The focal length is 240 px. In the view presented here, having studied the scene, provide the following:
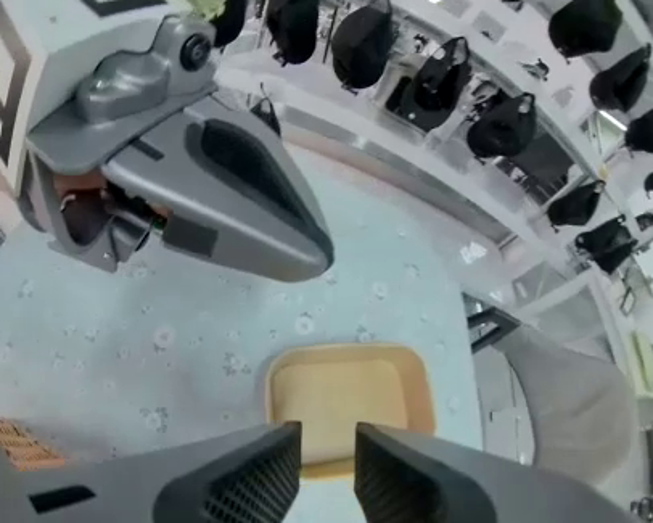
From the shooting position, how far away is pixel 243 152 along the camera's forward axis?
12.4 centimetres

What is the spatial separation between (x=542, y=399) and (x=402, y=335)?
52.1 centimetres

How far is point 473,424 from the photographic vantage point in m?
0.253

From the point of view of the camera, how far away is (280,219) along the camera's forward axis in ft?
0.358

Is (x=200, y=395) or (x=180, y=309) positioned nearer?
(x=200, y=395)

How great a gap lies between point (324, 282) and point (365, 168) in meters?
1.195

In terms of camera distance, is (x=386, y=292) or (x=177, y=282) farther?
(x=386, y=292)

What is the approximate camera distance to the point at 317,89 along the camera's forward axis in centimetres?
70.5

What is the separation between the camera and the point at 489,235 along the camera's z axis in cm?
152.6

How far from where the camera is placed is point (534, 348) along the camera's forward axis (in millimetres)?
453

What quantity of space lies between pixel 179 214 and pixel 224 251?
24 mm

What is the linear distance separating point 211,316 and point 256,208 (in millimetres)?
181

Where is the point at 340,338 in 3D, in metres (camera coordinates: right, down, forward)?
(0.016, 0.089, 0.271)

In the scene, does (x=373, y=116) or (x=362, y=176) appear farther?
(x=362, y=176)

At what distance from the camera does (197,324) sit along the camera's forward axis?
0.744ft

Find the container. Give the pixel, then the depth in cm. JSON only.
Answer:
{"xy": [346, 388], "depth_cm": 24.1}

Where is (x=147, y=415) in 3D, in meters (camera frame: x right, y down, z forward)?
(-0.167, 0.134, 0.162)

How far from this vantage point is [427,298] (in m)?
0.356
